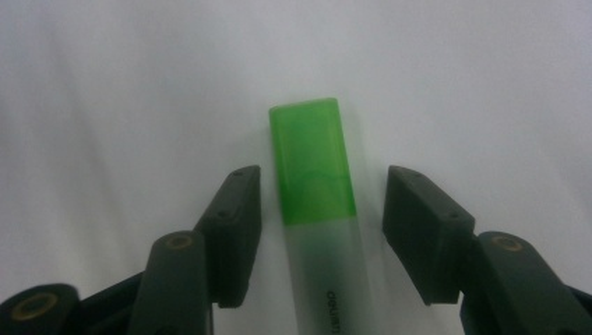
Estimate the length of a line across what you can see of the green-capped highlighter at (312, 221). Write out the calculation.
True size ≈ 2.3 cm
Endpoints: (285, 226), (355, 215)
Apparent size = √((355 - 285)² + (226 - 215)²) = 71 px
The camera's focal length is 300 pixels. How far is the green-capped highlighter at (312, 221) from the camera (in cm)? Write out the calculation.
Depth = focal length · true size / apparent size = 300 · 2.3 / 71 = 9.7 cm
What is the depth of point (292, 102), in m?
0.12
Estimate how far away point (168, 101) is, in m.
0.12
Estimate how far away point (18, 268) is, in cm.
11.9
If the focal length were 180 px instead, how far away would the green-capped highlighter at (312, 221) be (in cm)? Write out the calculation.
Depth = focal length · true size / apparent size = 180 · 2.3 / 71 = 5.8 cm
